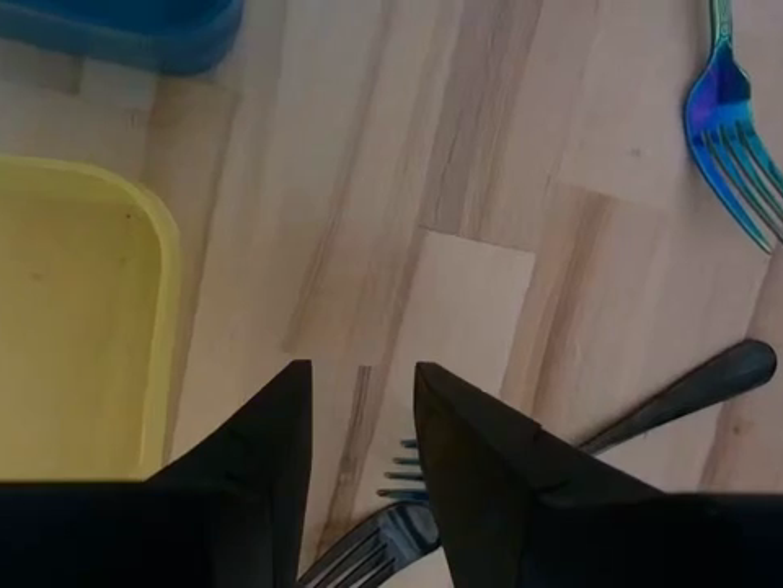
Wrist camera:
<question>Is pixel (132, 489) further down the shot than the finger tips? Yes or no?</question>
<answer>Yes.</answer>
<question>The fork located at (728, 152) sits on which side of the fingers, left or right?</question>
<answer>The answer is right.</answer>
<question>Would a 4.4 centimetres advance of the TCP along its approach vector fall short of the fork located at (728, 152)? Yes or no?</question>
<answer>yes</answer>
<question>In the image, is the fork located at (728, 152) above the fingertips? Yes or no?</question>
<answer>Yes.</answer>
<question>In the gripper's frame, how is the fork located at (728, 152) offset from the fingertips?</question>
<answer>The gripper should go 13.3 centimetres right, 4.1 centimetres up and 9.8 centimetres forward.</answer>
